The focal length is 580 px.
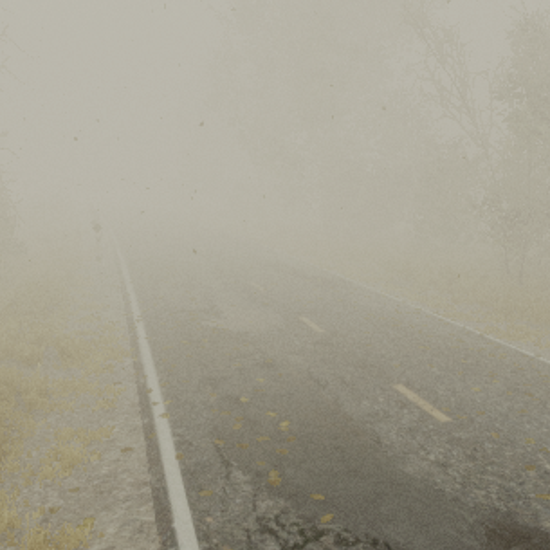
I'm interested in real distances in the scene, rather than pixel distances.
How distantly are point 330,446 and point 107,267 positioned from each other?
1787 centimetres

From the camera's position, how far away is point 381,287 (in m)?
19.3

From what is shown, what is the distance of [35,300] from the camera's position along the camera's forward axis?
1495 centimetres

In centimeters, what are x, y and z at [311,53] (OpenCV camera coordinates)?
(183, -1032, 2948)

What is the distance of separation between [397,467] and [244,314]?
8069 millimetres

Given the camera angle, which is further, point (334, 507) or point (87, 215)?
point (87, 215)

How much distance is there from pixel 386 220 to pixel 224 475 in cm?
2927

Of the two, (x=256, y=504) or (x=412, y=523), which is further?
(x=256, y=504)

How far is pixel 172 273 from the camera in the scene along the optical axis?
802 inches

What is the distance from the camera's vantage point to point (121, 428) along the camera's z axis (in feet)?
25.9

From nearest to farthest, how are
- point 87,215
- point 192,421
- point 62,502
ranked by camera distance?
point 62,502, point 192,421, point 87,215

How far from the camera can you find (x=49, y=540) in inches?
210

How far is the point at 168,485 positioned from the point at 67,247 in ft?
71.9

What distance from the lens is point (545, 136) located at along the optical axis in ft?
56.7

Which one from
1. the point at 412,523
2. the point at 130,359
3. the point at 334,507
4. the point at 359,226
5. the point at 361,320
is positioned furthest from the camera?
the point at 359,226

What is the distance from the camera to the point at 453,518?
5139 millimetres

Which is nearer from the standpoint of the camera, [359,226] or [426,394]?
[426,394]

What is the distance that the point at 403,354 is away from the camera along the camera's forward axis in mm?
10592

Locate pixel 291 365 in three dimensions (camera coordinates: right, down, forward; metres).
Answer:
(0.29, 1.62, 9.93)

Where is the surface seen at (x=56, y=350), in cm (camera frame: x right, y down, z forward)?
(-409, 150, 1107)

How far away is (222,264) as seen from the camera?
73.5ft

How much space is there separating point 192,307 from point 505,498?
10454 mm

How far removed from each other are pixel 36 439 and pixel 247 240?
1001 inches
